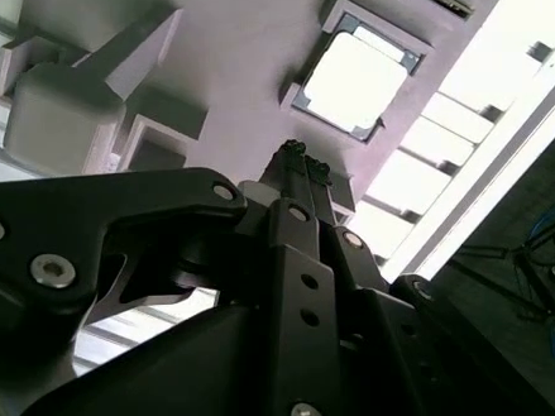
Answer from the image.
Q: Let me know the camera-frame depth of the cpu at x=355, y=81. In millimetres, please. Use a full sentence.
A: Seen from the camera, the cpu at x=355, y=81 lies at a depth of 259 millimetres.
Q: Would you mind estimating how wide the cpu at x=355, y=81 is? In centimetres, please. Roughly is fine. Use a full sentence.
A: The real-world width of the cpu at x=355, y=81 is close to 4 centimetres.
